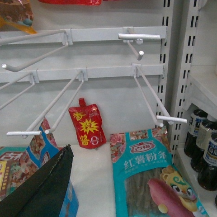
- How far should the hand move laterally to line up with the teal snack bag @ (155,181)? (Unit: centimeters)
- 5.4 centimeters to the right.
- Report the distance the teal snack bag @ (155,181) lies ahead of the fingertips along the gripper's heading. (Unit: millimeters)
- 222 millimeters.
